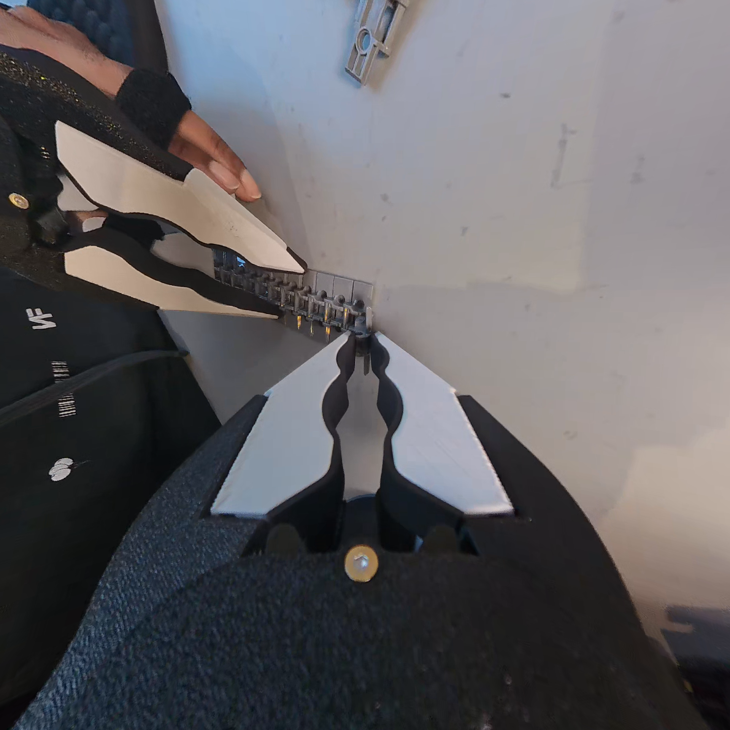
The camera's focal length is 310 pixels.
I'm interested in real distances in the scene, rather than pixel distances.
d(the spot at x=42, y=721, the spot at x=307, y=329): 166 mm
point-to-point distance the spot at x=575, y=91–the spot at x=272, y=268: 134 mm
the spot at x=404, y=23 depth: 113 mm
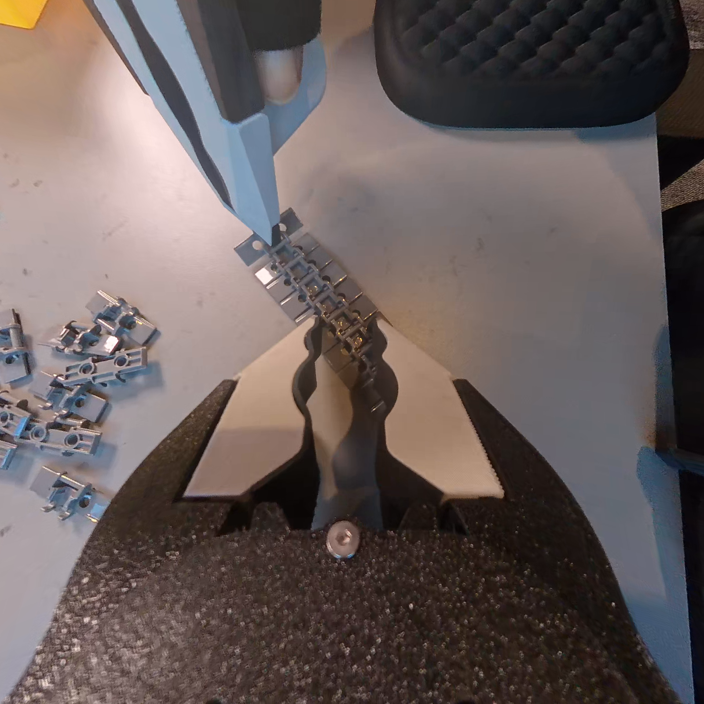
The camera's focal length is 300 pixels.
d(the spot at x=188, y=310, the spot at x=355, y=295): 90 mm
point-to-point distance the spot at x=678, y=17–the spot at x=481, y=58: 122 mm
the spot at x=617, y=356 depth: 157 mm
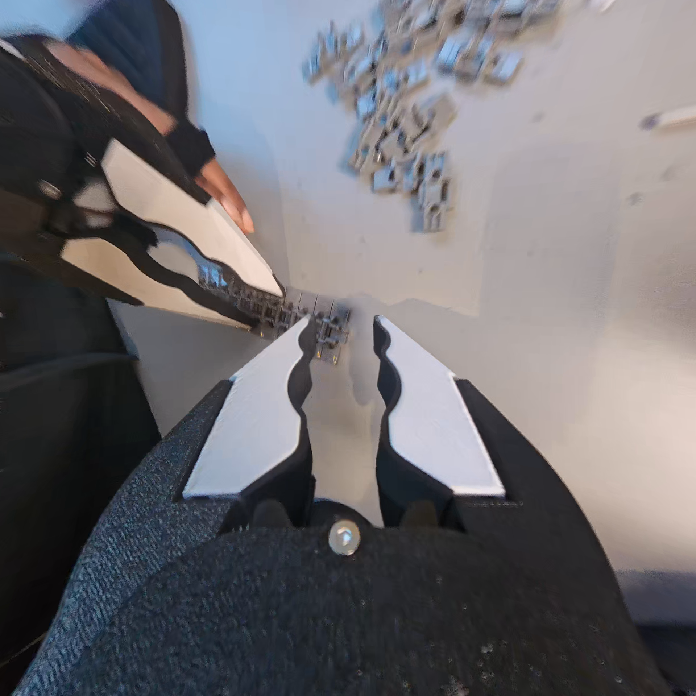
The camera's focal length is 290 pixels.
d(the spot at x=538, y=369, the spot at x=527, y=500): 98 mm
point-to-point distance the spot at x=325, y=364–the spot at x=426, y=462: 128 mm
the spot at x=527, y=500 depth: 61 mm
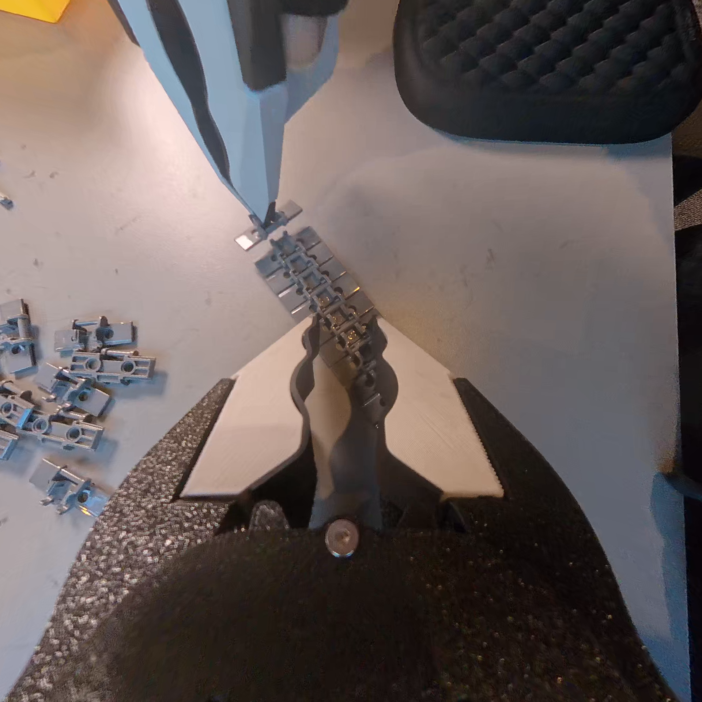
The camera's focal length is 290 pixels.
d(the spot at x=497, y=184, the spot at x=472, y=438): 167 mm
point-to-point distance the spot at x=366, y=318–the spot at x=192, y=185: 129 mm
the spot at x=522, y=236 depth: 169 mm
